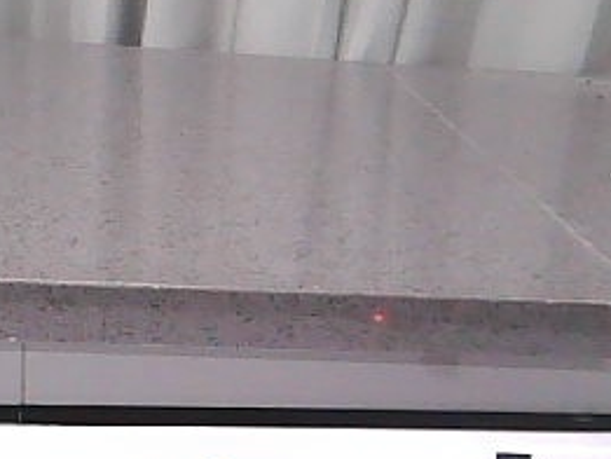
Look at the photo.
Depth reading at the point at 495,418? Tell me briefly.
Roughly 0.747 m from the viewpoint.
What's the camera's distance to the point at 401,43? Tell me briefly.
Depth: 1.299 m.
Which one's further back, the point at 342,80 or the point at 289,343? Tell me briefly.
The point at 342,80, by depth.
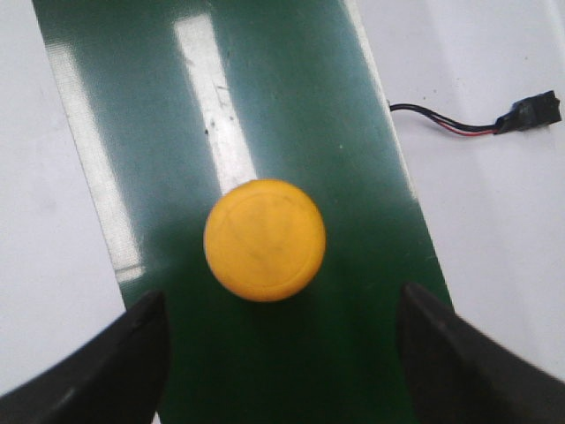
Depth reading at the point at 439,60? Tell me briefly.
Roughly 0.286 m from the viewpoint.
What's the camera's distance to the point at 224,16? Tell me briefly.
Depth: 0.212 m.
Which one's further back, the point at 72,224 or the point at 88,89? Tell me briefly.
The point at 72,224, by depth.
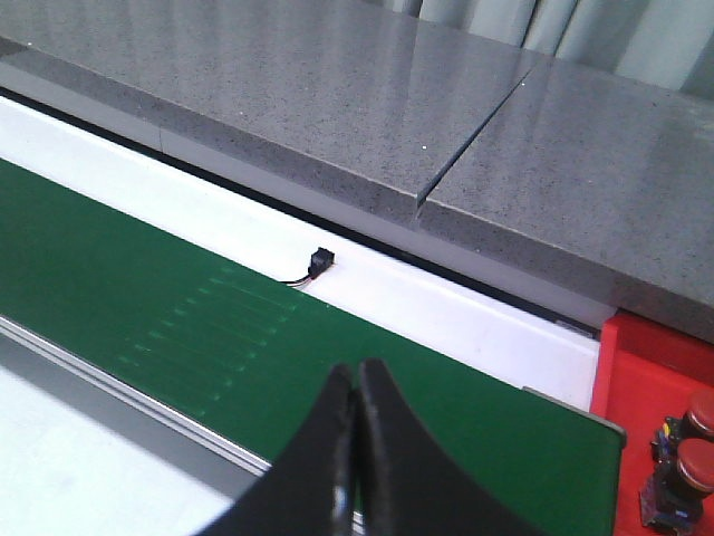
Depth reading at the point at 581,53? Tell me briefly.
Roughly 1.007 m from the viewpoint.
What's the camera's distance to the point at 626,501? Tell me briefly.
Depth: 0.435 m.
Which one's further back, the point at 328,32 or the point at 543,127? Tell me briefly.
The point at 328,32, by depth.
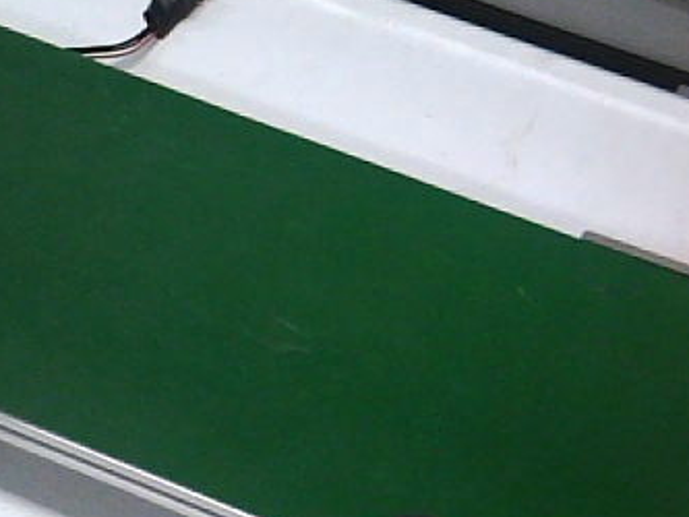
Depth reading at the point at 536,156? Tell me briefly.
Roughly 0.493 m from the viewpoint.
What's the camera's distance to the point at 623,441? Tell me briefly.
Depth: 0.331 m.
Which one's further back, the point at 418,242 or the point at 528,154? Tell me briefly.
The point at 528,154, by depth.
